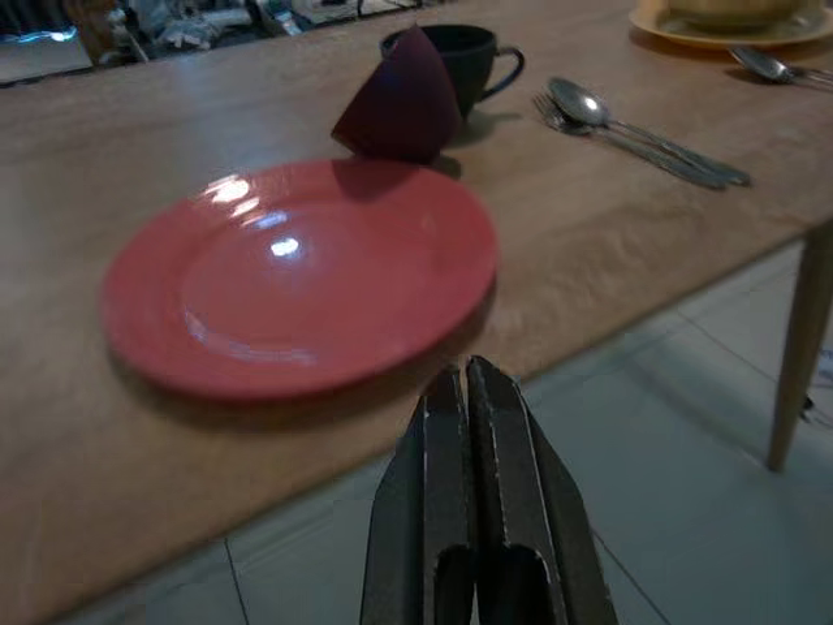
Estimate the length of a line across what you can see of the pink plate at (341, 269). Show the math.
Physical size ≈ 19.7 cm
Edges: (103, 317), (494, 239)
Size in pixels = √((494 − 103)² + (317 − 239)²) = 399 px
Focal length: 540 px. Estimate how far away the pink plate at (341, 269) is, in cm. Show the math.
Distance = focal length × physical size ÷ size in pixels = 540 × 19.7 ÷ 399 = 26.7 cm
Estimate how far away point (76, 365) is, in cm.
25.1
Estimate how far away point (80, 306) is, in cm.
28.6
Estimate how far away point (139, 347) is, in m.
0.239
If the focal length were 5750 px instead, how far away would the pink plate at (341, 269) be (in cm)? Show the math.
Distance = focal length × physical size ÷ size in pixels = 5750 × 19.7 ÷ 399 = 283.9 cm
